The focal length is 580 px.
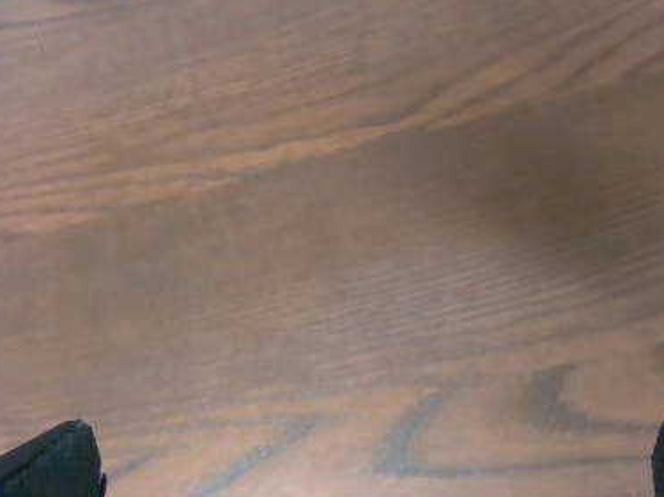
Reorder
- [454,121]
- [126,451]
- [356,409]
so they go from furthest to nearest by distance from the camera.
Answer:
[454,121] > [126,451] > [356,409]

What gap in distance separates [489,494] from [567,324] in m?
0.11

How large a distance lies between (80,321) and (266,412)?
0.513ft

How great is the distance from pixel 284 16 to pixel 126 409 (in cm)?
32.2

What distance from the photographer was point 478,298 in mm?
357

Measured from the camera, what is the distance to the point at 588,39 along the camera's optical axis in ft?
1.31

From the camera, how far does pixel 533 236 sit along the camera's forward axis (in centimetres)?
36.2

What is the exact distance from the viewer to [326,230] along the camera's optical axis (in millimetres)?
397

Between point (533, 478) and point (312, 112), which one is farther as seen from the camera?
point (312, 112)

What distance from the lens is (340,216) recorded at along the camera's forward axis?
1.308 ft

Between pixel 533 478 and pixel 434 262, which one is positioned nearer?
pixel 533 478

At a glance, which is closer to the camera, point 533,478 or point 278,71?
point 533,478

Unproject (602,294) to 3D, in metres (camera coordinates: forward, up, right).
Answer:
(0.340, -0.028, 0.166)

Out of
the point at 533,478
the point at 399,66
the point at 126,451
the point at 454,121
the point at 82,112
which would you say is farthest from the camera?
the point at 82,112

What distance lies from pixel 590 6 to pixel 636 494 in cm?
33.2

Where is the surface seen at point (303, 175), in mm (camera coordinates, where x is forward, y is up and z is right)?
(416, 52, -20)

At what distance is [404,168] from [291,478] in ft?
0.71

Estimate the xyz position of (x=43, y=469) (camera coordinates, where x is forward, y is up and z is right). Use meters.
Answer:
(0.085, -0.032, -0.042)

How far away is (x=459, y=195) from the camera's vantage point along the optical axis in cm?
38.3

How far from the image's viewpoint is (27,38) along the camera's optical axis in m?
0.53

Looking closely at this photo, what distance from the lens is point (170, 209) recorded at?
1.418ft

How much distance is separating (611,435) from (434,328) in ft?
0.39

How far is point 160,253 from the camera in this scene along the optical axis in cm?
42.2
